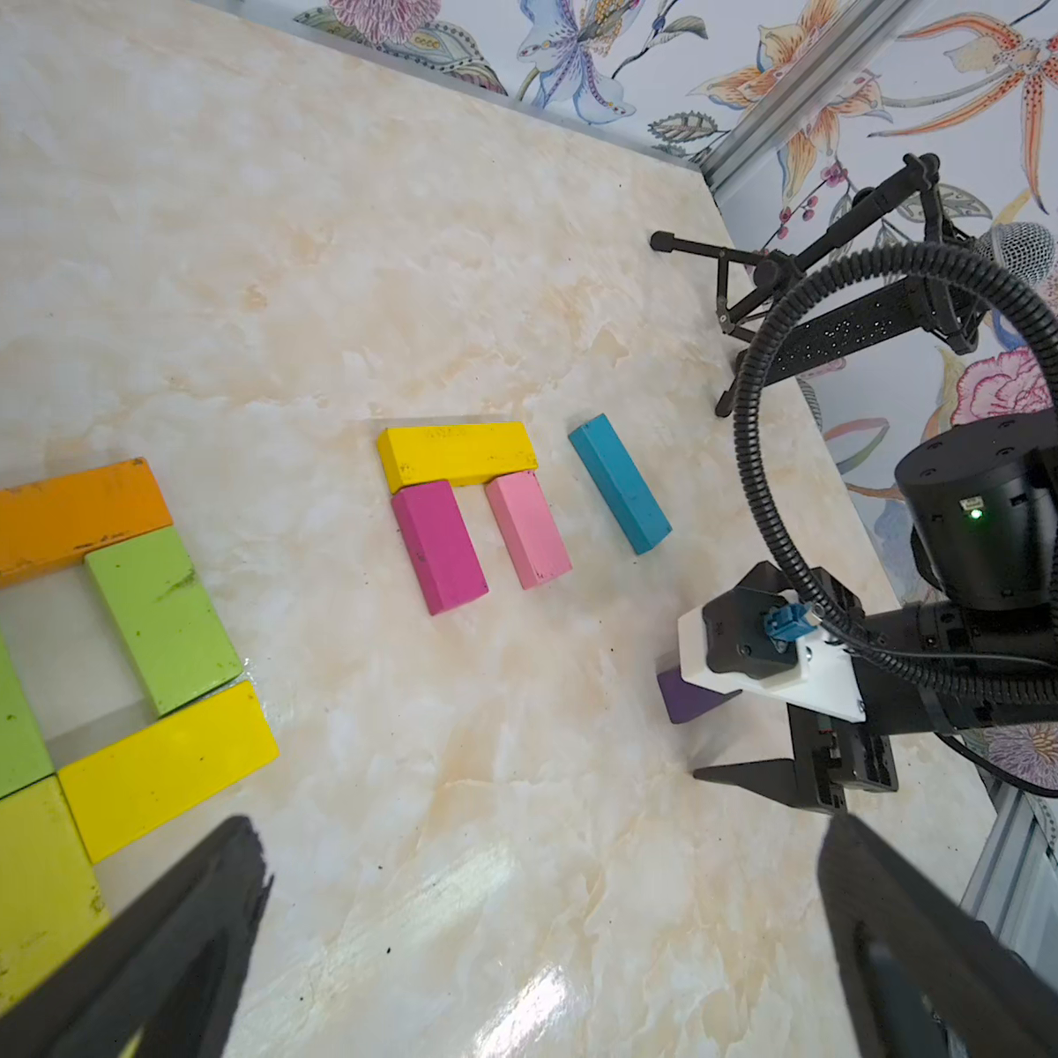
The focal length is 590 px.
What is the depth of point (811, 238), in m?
0.69
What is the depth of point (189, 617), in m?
0.22
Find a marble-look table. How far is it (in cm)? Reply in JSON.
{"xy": [164, 229], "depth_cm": 28.1}
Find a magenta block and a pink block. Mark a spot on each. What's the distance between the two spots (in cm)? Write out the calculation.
Magenta block: pixel (438, 545), depth ~ 29.3 cm
Pink block: pixel (528, 530), depth ~ 32.9 cm
Offset across the image ~ 4.4 cm
Depth offset = 32.9 - 29.3 = 3.6 cm
Straight-line distance = sqrt(offset across the image**2 + depth offset**2) = sqrt(4.4**2 + 3.6**2) = 5.7 cm
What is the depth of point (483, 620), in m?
0.31
